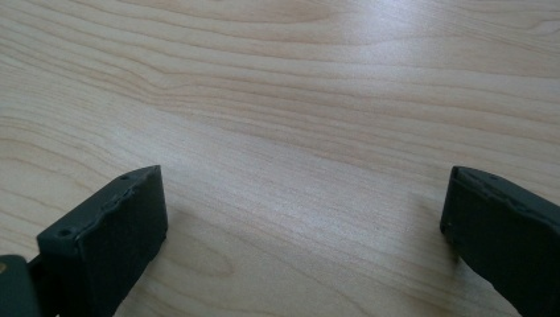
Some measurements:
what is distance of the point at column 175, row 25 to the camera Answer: 141 mm
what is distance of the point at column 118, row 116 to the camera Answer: 116 mm
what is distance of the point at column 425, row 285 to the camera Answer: 88 mm
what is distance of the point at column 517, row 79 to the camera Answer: 125 mm
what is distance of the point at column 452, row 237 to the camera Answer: 85 mm
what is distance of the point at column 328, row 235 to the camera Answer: 95 mm
